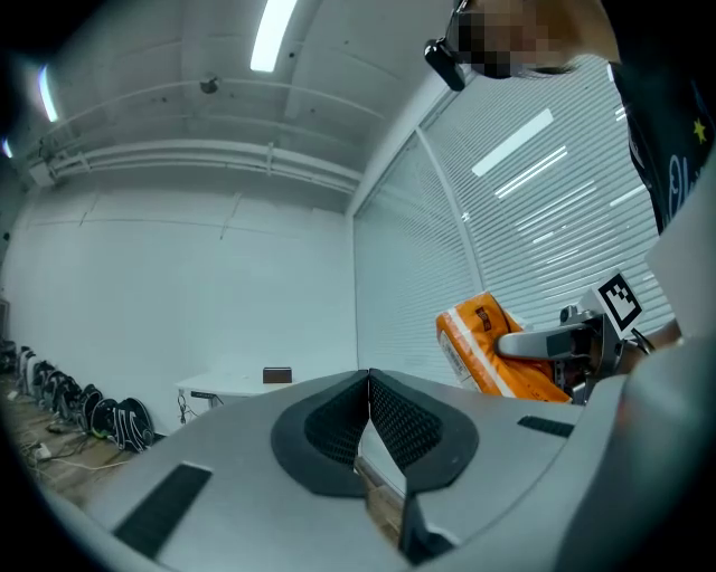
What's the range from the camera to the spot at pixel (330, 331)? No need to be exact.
1.7 meters

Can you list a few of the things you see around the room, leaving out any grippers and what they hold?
white table, ceiling lights, window blinds, person

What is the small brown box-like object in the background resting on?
a white table

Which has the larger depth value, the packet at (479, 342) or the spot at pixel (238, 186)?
the spot at pixel (238, 186)

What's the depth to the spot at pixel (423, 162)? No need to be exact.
0.9 meters

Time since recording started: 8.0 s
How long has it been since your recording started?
It has been 8.0 seconds since the recording started.

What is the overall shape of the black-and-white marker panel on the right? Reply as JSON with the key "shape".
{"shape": "square"}

